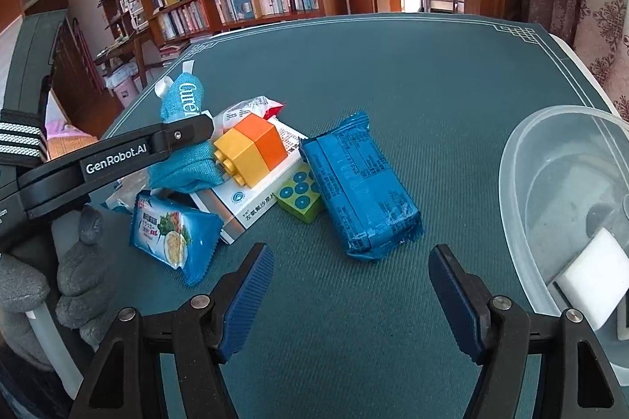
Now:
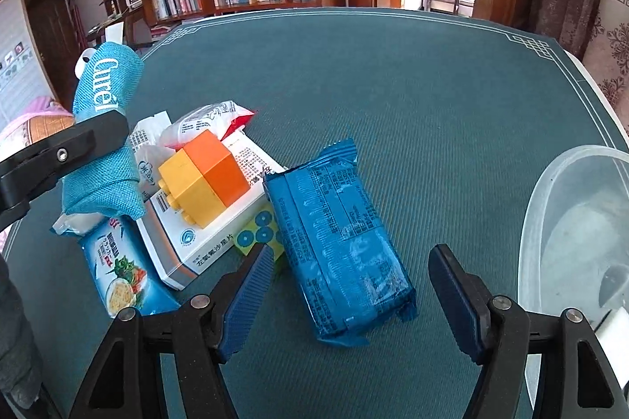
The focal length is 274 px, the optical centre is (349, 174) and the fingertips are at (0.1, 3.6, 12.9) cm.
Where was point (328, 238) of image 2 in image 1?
[352, 178]
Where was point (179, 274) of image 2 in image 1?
[230, 227]
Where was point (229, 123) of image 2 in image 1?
[265, 113]
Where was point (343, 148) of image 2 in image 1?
[358, 119]
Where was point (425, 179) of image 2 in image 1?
[426, 140]
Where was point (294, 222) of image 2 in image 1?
[326, 169]
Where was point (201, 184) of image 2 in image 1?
[252, 150]
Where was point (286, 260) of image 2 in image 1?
[321, 200]
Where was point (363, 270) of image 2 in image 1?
[380, 198]
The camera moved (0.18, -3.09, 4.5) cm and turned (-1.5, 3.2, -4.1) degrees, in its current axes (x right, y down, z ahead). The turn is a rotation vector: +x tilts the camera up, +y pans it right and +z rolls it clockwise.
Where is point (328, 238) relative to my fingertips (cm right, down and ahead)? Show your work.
Same point in image 1: (352, 178)
Lens distortion: small
Corrected for the turn = (352, 178) rotated by (1.5, -3.2, 4.1) degrees = (337, 170)
Parallax in y = 170 − 238 = -68 px
Pixels from centre = 170 − 174 = -4 px
Depth = (focal length × move down − pixels from centre × move ahead) / parallax = (274 × (-3.09) − (-4) × 4.5) / (-68) = (-846.66 − (-18)) / (-68) = -828.66 / (-68) = 12.2 cm
Right of the camera = (x − centre x) × depth / focal length = (328 − 349) × 12.2 / 274 = -0.9 cm
Down from the camera = (y − centre y) × depth / focal length = (238 − 174) × 12.2 / 274 = 2.8 cm
From the fingertips = (right, down, depth) − fingertips = (-0.9, 2.8, 12.2) − (0.1, 3.6, 12.9) = (-1.0, -0.8, -0.7) cm
Is that point where the fingertips would close? yes
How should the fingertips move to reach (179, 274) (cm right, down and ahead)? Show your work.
Same point in image 1: (230, 227)
Lens distortion: too large to triangulate
Depth ≈ 12.5 cm
Right of the camera ≈ -9.6 cm
Down from the camera ≈ 5.7 cm
From the fingertips = (right, down, depth) − fingertips = (-9.6, 5.7, 12.5) − (0.1, 3.6, 12.9) = (-9.7, 2.1, -0.4) cm
Is that point where the fingertips would close? no
